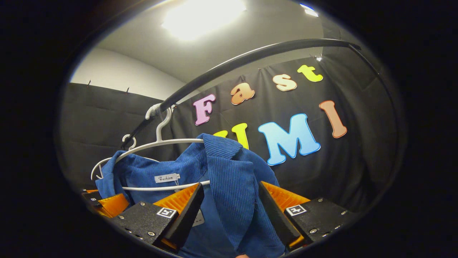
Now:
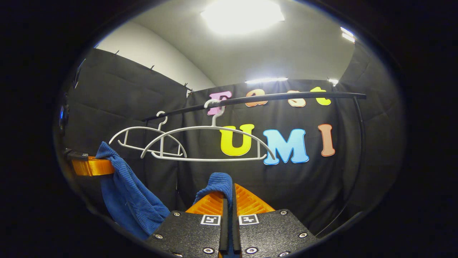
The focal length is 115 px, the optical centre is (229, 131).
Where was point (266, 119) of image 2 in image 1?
[258, 113]
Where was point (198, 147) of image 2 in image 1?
hidden
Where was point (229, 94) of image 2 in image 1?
[212, 97]
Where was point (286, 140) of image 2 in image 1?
[287, 131]
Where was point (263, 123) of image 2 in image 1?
[256, 119]
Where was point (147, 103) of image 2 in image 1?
[131, 128]
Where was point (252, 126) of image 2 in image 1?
[245, 125]
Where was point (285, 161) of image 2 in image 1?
[293, 156]
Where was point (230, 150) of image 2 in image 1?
hidden
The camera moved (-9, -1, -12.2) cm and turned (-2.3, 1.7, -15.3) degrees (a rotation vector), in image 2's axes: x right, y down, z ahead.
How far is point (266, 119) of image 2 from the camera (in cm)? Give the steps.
Same point in image 1: (258, 113)
Lens distortion: small
With the camera's turn undone = (258, 113) rotated by (2.3, -1.7, 15.3) degrees = (259, 116)
Disparity in x = 259 - 266 = -7 px, too small to triangulate
Depth by eye ~ 95.4 cm
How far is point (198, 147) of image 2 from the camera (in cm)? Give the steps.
Same point in image 1: hidden, so can't triangulate
Depth by eye ~ 104.6 cm
